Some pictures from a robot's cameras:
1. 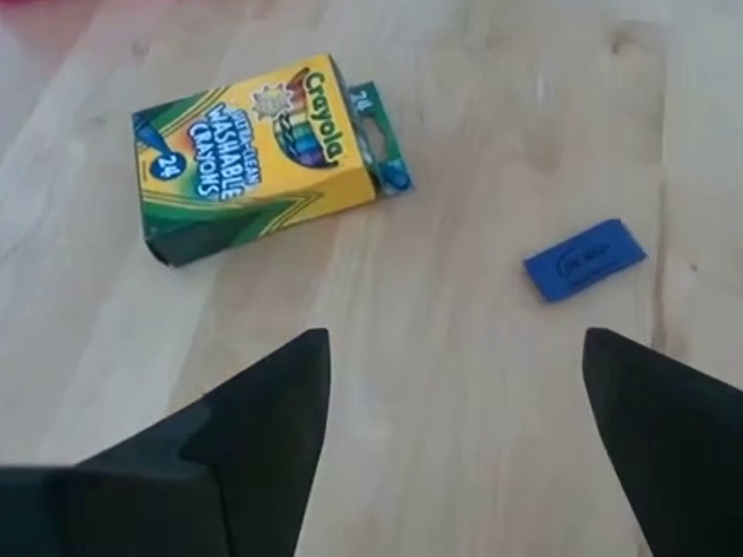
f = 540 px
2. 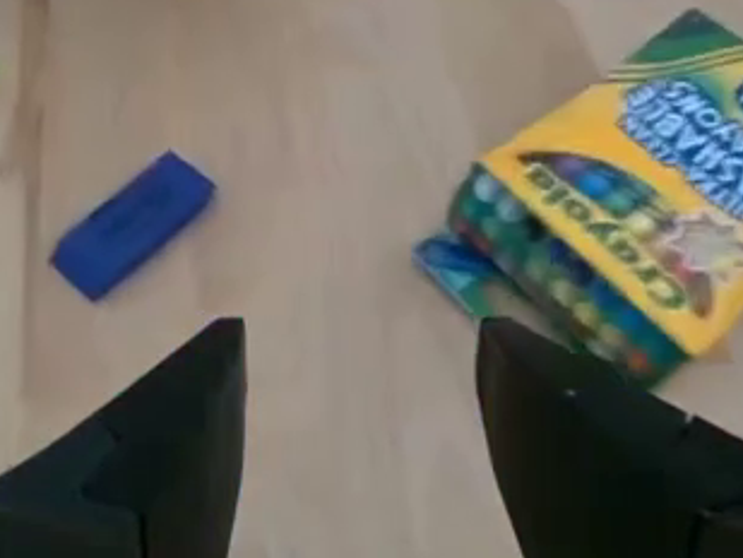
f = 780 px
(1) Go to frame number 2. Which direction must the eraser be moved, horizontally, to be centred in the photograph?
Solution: Right
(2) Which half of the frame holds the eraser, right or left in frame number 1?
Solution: Right
